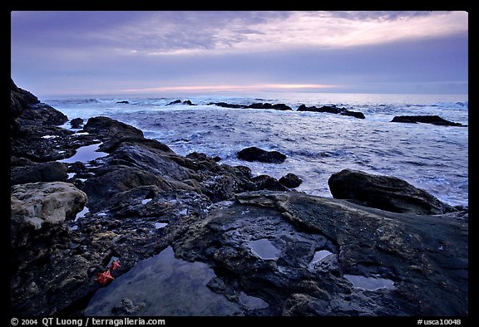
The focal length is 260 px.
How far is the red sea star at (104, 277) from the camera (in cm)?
315.7
